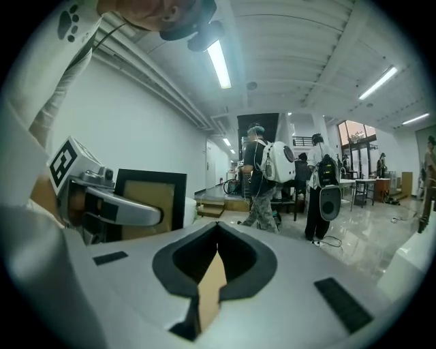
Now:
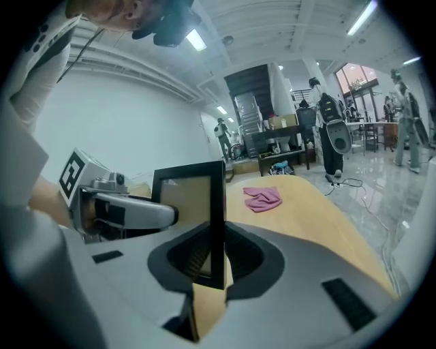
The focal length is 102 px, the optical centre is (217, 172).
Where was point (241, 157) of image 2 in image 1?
[234, 192]
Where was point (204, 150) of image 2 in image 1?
[202, 175]
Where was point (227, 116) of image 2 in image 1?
[230, 147]
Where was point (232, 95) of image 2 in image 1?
[240, 133]
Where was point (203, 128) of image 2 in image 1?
[205, 155]
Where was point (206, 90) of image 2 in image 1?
[217, 122]
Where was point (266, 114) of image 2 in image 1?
hidden
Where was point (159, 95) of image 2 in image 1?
[174, 116]
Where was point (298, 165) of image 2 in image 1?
[286, 213]
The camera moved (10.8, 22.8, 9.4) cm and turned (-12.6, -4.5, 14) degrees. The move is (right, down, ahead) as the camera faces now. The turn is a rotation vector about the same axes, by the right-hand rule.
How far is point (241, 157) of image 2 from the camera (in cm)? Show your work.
Same point in image 1: (234, 192)
Lens distortion: small
Corrected for the turn = (234, 192) rotated by (12.6, 4.5, -14) degrees = (244, 164)
Shift in y = 164 - 157 = 7 px, too small to triangulate
Estimated depth ≈ 307.9 cm
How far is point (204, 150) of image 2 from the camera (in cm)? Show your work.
Same point in image 1: (202, 175)
Lens distortion: small
Corrected for the turn = (202, 175) rotated by (12.6, 4.5, -14) degrees = (208, 155)
Shift in y = 155 - 150 = 5 px, too small to triangulate
Estimated depth ≈ 341.2 cm
